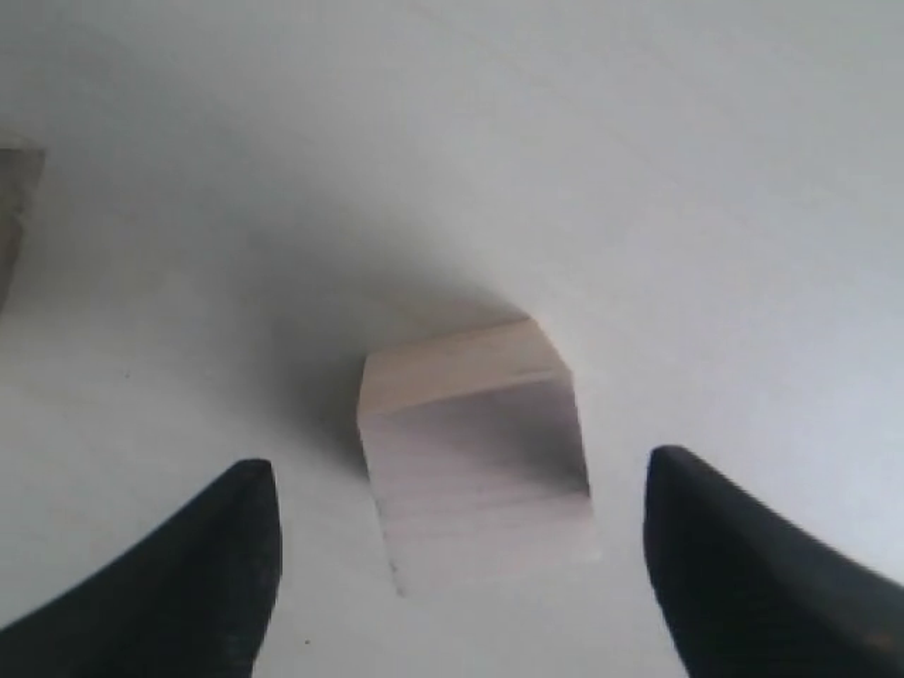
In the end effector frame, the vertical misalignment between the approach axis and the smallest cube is 0.4cm up.
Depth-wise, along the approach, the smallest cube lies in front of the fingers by 0.8cm.
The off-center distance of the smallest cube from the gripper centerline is 0.3cm right.
